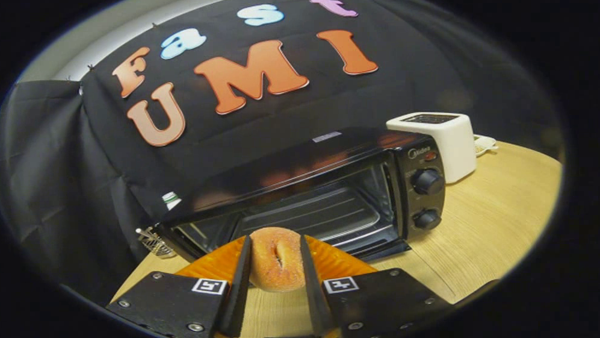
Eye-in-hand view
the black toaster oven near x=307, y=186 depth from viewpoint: 170 mm.
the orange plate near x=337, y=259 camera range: 105 mm.
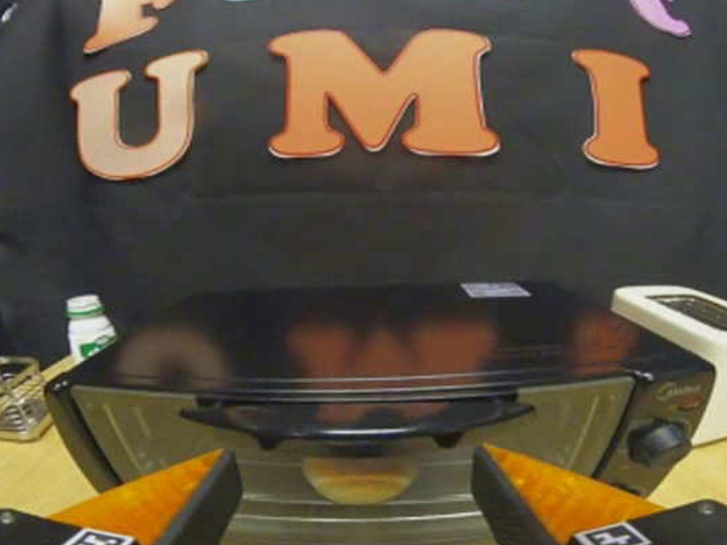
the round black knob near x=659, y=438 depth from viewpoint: 167 mm.
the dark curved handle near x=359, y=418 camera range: 171 mm.
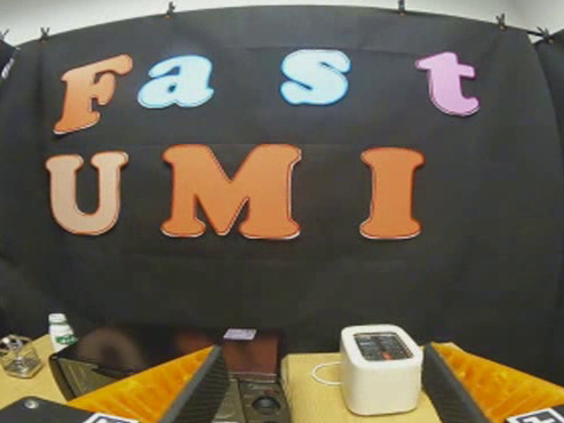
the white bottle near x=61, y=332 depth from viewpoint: 667 mm.
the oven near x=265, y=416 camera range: 495 mm.
